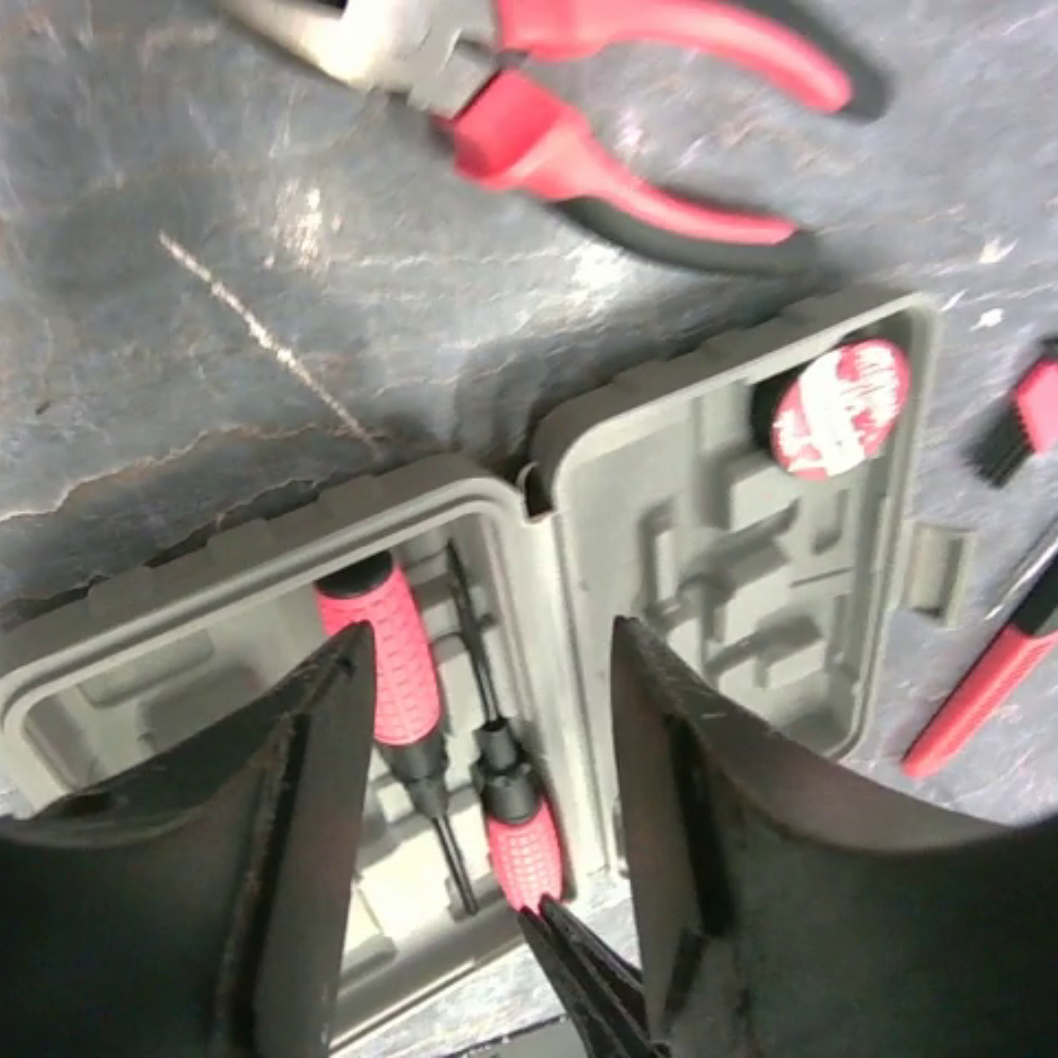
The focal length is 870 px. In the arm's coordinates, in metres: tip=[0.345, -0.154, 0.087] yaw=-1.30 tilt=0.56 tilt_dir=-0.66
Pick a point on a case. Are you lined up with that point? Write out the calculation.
Case: at (649, 508)
Where the gripper would land: (392, 521)
Offset right in the image ~ 0.085 m
Offset up in the image ~ -0.030 m
Image right, in the arm's axes = (cos(yaw), sin(yaw)) = (cos(-1.30), sin(-1.30)) = (0.267, -0.964)
Image up, in the arm's axes = (-sin(yaw), cos(yaw)) = (0.964, 0.267)
Move = offset right * image right + offset up * image up = 0.085 * (0.267, -0.964) + (-0.030) * (0.964, 0.267) = (-0.006, -0.090) m
New position = tip + move = (0.345, -0.154) + (-0.006, -0.090) = (0.339, -0.244) m
Length of the move = sqrt((-0.006)**2 + (-0.090)**2) = 0.090 m
Lined up (within 0.02 m)? 0.090 >= 0.02, so no
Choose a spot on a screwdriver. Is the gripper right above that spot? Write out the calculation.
Screwdriver: at (369, 594)
Where the gripper would land: (392, 521)
Offset right in the image ~ -0.006 m
Offset up in the image ~ -0.017 m
Image right, in the arm's axes = (cos(yaw), sin(yaw)) = (cos(-1.30), sin(-1.30)) = (0.267, -0.964)
Image up, in the arm's axes = (-sin(yaw), cos(yaw)) = (0.964, 0.267)
Move = offset right * image right + offset up * image up = -0.006 * (0.267, -0.964) + (-0.017) * (0.964, 0.267) = (-0.018, 0.001) m
New position = tip + move = (0.345, -0.154) + (-0.018, 0.001) = (0.327, -0.153) m
Length of the move = sqrt((-0.018)**2 + 0.001**2) = 0.018 m
Lined up (within 0.02 m)? 0.018 < 0.02, so yes
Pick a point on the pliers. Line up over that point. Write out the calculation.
Pliers: at (417, 49)
Where the gripper would land: (392, 521)
Offset right in the image ~ 0.012 m
Offset up in the image ~ 0.089 m
Image right, in the arm's axes = (cos(yaw), sin(yaw)) = (cos(-1.30), sin(-1.30)) = (0.267, -0.964)
Image up, in the arm's axes = (-sin(yaw), cos(yaw)) = (0.964, 0.267)
Move = offset right * image right + offset up * image up = 0.012 * (0.267, -0.964) + 0.089 * (0.964, 0.267) = (0.089, 0.012) m
New position = tip + move = (0.345, -0.154) + (0.089, 0.012) = (0.434, -0.142) m
Length of the move = sqrt(0.089**2 + 0.012**2) = 0.090 m
Lined up already (within 0.02 m)? 0.090 >= 0.02, so no
